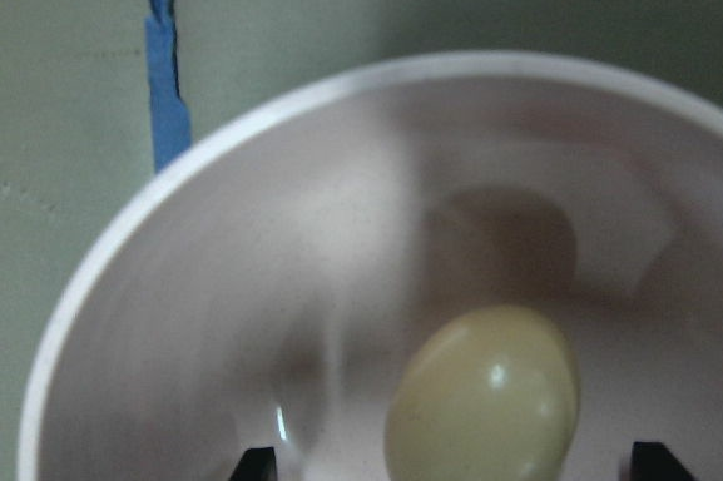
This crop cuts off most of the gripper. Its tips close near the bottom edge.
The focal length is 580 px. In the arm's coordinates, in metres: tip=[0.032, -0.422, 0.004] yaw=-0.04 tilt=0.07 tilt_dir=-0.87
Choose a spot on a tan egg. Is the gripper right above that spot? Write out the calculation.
Tan egg: at (483, 413)
Spot straight below the gripper: (449, 461)
Offset right in the image ≈ 0.005 m
Offset up in the image ≈ 0.024 m
Image right, in the arm's axes = (cos(yaw), sin(yaw)) = (cos(-0.04), sin(-0.04)) = (0.999, -0.040)
Image up, in the arm's axes = (-sin(yaw), cos(yaw)) = (0.040, 0.999)
Move = offset right × image right + offset up × image up = 0.005 × (0.999, -0.040) + 0.024 × (0.040, 0.999) = (0.006, 0.024) m
Target = tip + move = (0.032, -0.422) + (0.006, 0.024) = (0.038, -0.398) m
Length of the move = √(0.006² + 0.024²) = 0.025 m
Lined up (within 0.02 m)? 0.025 ≥ 0.02, so no
